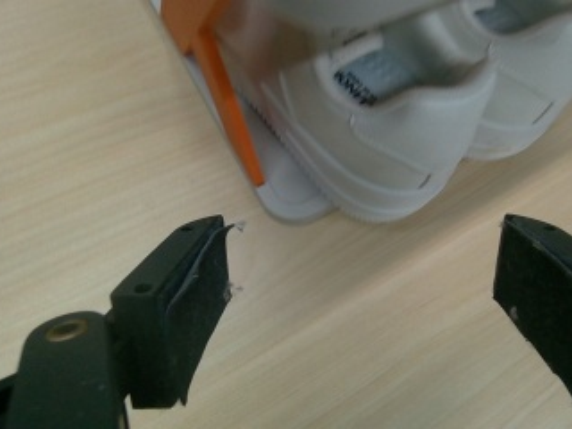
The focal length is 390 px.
What distance separates the spot at x=356, y=408 from the spot at x=170, y=68, in cm? Format: JSON
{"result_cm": 24.8}
what's the real distance the spot at x=567, y=210 to the spot at x=429, y=108
I need it in cm. Format: JSON
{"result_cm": 18.3}
the depth at the spot at x=215, y=345, in cm? Format: JSON
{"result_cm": 22.2}
Could you estimate how far the spot at x=115, y=40 is from the camera, in cm? Format: JSON
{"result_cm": 28.0}
Is the spot at x=356, y=408 farther from the camera than the spot at x=170, y=68, or is it the other way around? Format: JSON
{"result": "spot at x=170, y=68"}
Between the spot at x=99, y=274 and the spot at x=115, y=40, what's the distance, in cm? Format: JSON
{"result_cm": 16.3}
What is the depth value of the spot at x=99, y=274, in cm? Format: JSON
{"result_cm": 23.2}
Which is nearest the camera out of the spot at x=567, y=210 and the spot at x=429, y=108? Format: JSON
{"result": "spot at x=429, y=108"}
